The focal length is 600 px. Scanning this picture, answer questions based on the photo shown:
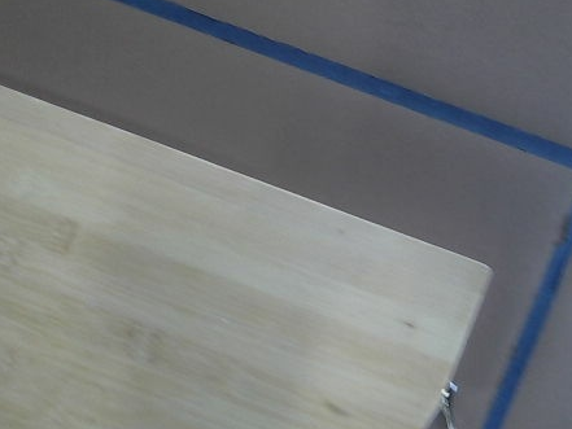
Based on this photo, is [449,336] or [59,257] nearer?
[449,336]

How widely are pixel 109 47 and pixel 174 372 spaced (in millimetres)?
183

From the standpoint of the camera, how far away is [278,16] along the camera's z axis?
0.338m

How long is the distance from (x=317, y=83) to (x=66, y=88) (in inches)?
5.47

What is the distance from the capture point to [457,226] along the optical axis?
0.323 m

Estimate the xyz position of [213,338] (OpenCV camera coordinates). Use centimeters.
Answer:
(-3.9, 6.7, 32.1)

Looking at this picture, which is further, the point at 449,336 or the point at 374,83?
the point at 374,83

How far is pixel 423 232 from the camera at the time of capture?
0.324 metres

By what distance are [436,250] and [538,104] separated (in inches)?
3.91

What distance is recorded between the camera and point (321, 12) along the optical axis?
335 mm

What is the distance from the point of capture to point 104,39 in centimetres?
34.7

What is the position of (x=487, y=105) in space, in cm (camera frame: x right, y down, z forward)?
(11.0, -6.0, 32.5)

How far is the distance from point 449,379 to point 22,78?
0.942 feet

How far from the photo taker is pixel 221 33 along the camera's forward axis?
34.1 centimetres

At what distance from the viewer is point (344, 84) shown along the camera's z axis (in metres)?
0.333

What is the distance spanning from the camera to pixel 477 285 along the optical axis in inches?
12.26

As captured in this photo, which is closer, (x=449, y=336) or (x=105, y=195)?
(x=449, y=336)

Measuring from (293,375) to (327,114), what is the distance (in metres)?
0.143

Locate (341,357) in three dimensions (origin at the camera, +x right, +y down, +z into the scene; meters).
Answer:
(0.030, 0.076, 0.315)

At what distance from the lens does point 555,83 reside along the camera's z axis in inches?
12.66

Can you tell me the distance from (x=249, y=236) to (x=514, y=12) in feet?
0.621
